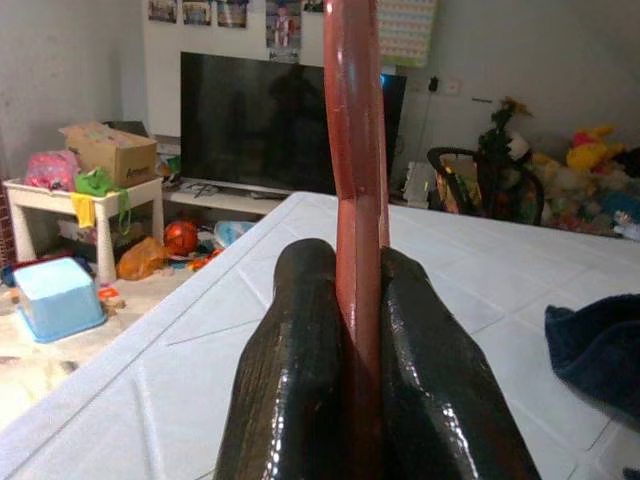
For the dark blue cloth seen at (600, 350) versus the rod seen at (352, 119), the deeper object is the dark blue cloth.
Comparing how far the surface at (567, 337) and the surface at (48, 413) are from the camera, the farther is the surface at (567, 337).
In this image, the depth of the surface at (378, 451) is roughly 63mm.
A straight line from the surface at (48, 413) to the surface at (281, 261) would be 228mm long.
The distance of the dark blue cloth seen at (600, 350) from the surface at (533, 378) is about 57mm.
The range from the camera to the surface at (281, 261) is 88mm.
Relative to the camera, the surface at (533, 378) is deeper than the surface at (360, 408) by 245mm.
